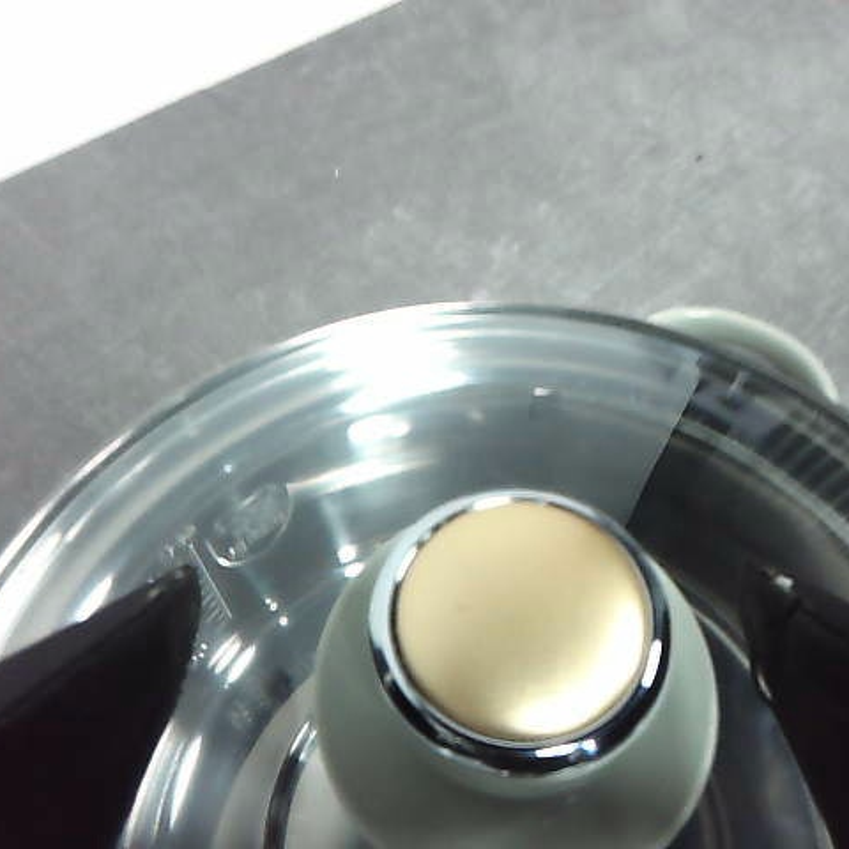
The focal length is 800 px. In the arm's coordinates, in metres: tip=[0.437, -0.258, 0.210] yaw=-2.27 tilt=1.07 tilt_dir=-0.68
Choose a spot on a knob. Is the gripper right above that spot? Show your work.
Knob: pixel (524, 660)
Going straight down, the gripper lands at: (470, 587)
Gap right in the image ≈ 0.008 m
Gap up in the image ≈ -0.014 m
Image right, in the arm's axes = (cos(yaw), sin(yaw)) = (cos(-2.27), sin(-2.27)) = (-0.644, -0.765)
Image up, in the arm's axes = (-sin(yaw), cos(yaw)) = (0.765, -0.644)
Move = gap right × image right + gap up × image up = 0.008 × (-0.644, -0.765) + (-0.014) × (0.765, -0.644) = (-0.016, 0.003) m
Target = tip + move = (0.437, -0.258) + (-0.016, 0.003) = (0.421, -0.255) m
Distance to move = √((-0.016)² + 0.003²) = 0.016 m
Lined up (within 0.02 m)? 0.016 < 0.02, so yes
